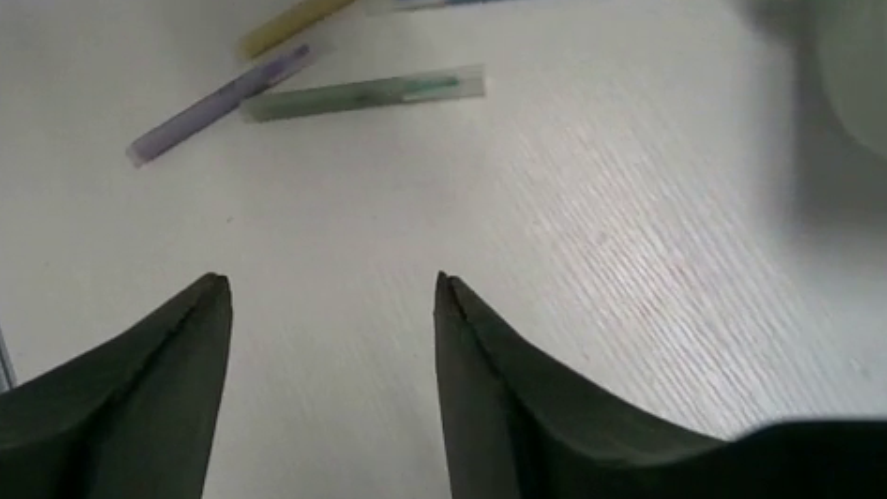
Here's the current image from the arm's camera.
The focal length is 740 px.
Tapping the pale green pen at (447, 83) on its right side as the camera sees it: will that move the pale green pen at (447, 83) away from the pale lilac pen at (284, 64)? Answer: No
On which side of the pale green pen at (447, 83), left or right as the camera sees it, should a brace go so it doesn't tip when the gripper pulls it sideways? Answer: Left
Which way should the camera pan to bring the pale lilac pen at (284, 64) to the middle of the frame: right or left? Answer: Left
